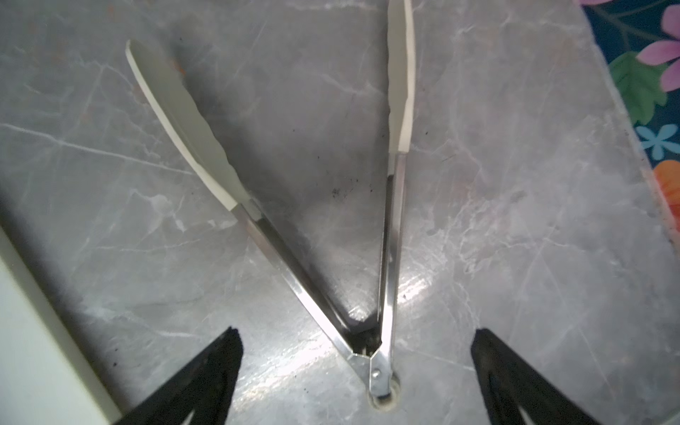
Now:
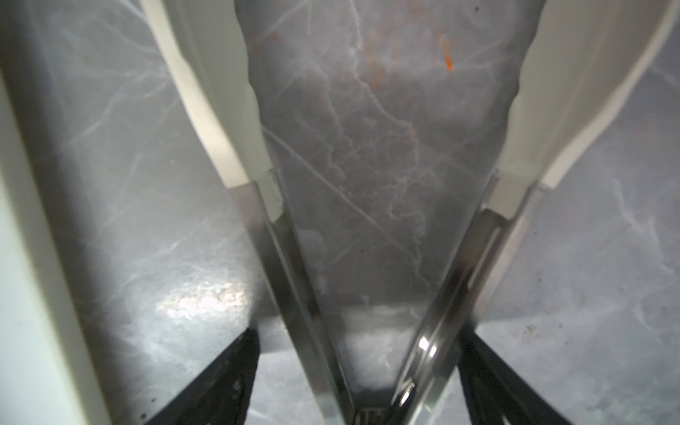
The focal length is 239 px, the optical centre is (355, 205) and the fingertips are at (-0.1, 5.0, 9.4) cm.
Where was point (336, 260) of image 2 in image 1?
[181, 206]
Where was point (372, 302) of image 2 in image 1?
[217, 222]
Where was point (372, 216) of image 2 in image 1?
[187, 170]
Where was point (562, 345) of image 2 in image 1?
[369, 193]
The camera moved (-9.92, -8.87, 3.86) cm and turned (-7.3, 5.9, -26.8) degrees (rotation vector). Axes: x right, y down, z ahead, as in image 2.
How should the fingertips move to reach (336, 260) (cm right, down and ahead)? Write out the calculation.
In image 1: (181, 206)
Lens distortion: small
With the camera's turn undone = (181, 206) rotated by (7.3, -5.9, 26.8) degrees = (163, 81)
Disparity in y = 81 - 260 = -179 px
Pixels from centre = 81 - 205 = -124 px
Depth = (focal length × move down - pixels from centre × move ahead) / disparity = (239 × (-8.87) - (-124) × 3.86) / (-179) = (-2119.93 - (-478.64)) / (-179) = -1641.29 / (-179) = 9.2 cm
Right of the camera = (x - centre x) × depth / focal length = (336 - 355) × 9.2 / 239 = -0.7 cm
Down from the camera = (y - centre y) × depth / focal length = (260 - 205) × 9.2 / 239 = 2.1 cm
From the fingertips = (right, down, depth) - fingertips = (-0.7, 2.1, 9.2) - (-0.1, 5.0, 9.4) = (-0.6, -2.9, -0.2) cm
Between the fingers? no
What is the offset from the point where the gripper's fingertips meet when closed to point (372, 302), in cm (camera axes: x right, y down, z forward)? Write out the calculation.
In image 1: (217, 222)
Lens distortion: small
With the camera's turn undone = (217, 222) rotated by (7.3, -5.9, 26.8) degrees = (195, 117)
Disparity in y = 117 - 302 = -185 px
Pixels from centre = 117 - 205 = -88 px
Depth = (focal length × move down - pixels from centre × move ahead) / disparity = (239 × (-8.87) - (-88) × 3.86) / (-185) = (-2119.93 - (-339.68)) / (-185) = -1780.25 / (-185) = 9.6 cm
Right of the camera ≈ 0.7 cm
Down from the camera ≈ 3.7 cm
From the fingertips = (right, down, depth) - fingertips = (0.7, 3.7, 9.6) - (-0.1, 5.0, 9.4) = (0.8, -1.3, 0.2) cm
Between the fingers? maybe
